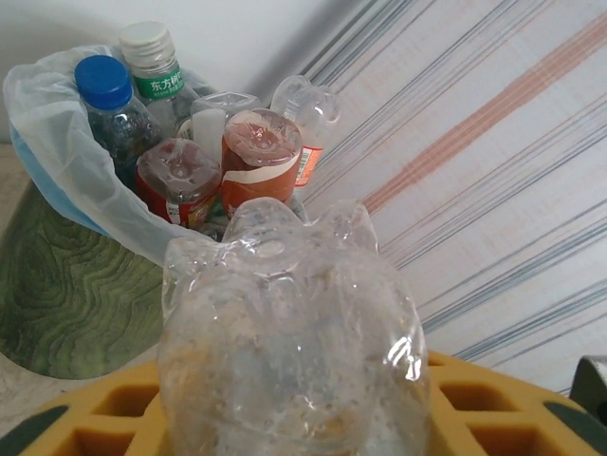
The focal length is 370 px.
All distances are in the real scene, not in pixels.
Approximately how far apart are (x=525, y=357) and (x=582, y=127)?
0.351 m

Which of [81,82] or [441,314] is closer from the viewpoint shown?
[81,82]

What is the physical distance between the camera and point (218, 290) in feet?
0.243

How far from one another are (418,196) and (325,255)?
57.1cm

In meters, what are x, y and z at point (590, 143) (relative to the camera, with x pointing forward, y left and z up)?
(0.509, -0.405, 0.113)

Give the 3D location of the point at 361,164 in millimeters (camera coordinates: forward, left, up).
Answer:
(653, -110, 107)

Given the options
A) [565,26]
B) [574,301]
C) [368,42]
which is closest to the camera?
[565,26]

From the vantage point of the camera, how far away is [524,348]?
57.4 centimetres

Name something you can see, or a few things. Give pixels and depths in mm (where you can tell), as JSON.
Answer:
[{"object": "heaped-full green bin", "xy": [65, 294], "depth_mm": 284}, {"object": "clear crushed bottle", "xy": [289, 351]}]

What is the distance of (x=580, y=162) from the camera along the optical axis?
51.6cm

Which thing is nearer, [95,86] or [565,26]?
[95,86]

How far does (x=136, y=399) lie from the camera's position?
0.070 metres

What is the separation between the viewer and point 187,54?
0.556 metres

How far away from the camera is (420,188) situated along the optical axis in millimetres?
614

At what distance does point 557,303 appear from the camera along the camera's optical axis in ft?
1.798

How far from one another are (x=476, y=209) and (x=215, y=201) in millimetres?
443

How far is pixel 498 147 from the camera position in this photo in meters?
0.558

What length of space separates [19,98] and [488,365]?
2.237 ft
